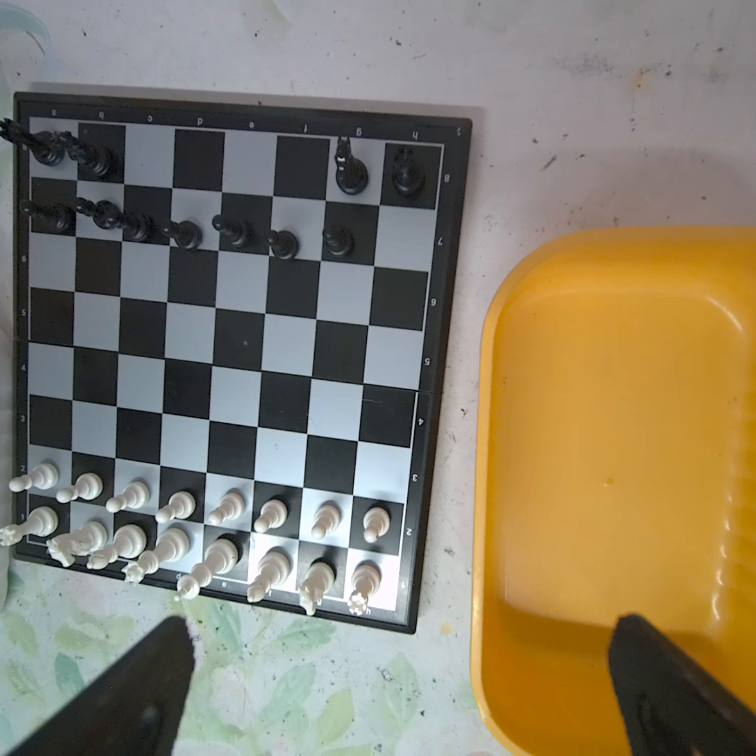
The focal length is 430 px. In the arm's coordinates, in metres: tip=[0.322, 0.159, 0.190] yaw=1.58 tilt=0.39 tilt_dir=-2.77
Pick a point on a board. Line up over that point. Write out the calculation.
Board: at (232, 334)
Spot straight below the gripper: (437, 452)
Offset right in the picture ~ -0.125 m
Offset up in the picture ~ 0.066 m
Picture right, in the arm's axes = (cos(yaw), sin(yaw)) = (cos(1.58), sin(1.58)) = (-0.009, 1.000)
Picture up, in the arm's axes = (-sin(yaw), cos(yaw)) = (-1.000, -0.009)
Move = offset right * picture right + offset up * picture up = -0.125 * (-0.009, 1.000) + 0.066 * (-1.000, -0.009) = (-0.065, -0.126) m
Target = tip + move = (0.322, 0.159) + (-0.065, -0.126) = (0.257, 0.033) m
Length of the move = sqrt((-0.065)**2 + (-0.126)**2) = 0.142 m
Already lined up (within 0.02 m)? 0.142 >= 0.02, so no
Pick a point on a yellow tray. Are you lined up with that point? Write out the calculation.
Yellow tray: at (665, 420)
Spot straight below the gripper: (437, 452)
Offset right in the picture ~ 0.130 m
Offset up in the picture ~ 0.019 m
Picture right, in the arm's axes = (cos(yaw), sin(yaw)) = (cos(1.58), sin(1.58)) = (-0.009, 1.000)
Picture up, in the arm's axes = (-sin(yaw), cos(yaw)) = (-1.000, -0.009)
Move = offset right * picture right + offset up * picture up = 0.130 * (-0.009, 1.000) + 0.019 * (-1.000, -0.009) = (-0.020, 0.130) m
Target = tip + move = (0.322, 0.159) + (-0.020, 0.130) = (0.302, 0.289) m
Length of the move = sqrt((-0.020)**2 + 0.130**2) = 0.132 m
Lined up (within 0.02 m)? 0.132 >= 0.02, so no
